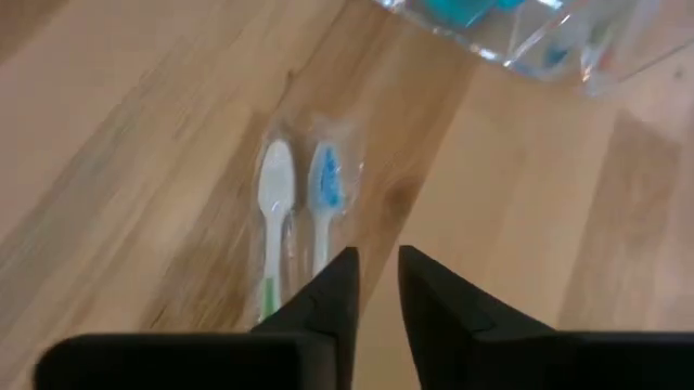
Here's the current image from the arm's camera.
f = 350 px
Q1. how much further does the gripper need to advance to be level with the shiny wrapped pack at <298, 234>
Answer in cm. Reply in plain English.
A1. Roughly 3.8 centimetres.

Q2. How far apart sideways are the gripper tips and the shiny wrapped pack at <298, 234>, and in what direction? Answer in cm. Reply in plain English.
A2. 3.2 centimetres to the left, approximately.

